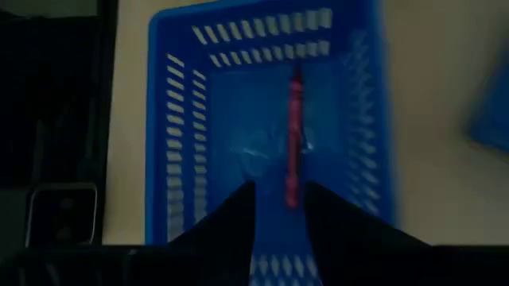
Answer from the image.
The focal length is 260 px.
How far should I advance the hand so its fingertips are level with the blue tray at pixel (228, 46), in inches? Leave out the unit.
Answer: 2.9
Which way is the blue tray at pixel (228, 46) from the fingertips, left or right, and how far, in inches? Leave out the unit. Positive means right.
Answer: -1.1
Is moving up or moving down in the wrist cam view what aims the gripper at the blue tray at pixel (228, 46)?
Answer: up
